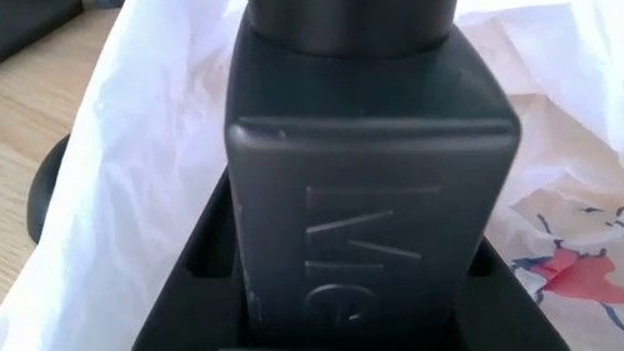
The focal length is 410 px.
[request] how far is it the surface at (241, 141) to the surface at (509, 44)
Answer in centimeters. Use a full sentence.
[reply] The distance of the surface at (241, 141) from the surface at (509, 44) is about 16.0 centimeters.
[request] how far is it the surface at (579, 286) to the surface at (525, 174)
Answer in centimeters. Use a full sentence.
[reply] The distance of the surface at (579, 286) from the surface at (525, 174) is about 5.8 centimeters.
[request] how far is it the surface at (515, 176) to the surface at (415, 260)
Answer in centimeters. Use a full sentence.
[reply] The distance of the surface at (515, 176) from the surface at (415, 260) is about 16.7 centimeters.
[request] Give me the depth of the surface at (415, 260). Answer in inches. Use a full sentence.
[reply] The camera sees the surface at (415, 260) at a depth of 2.5 inches.
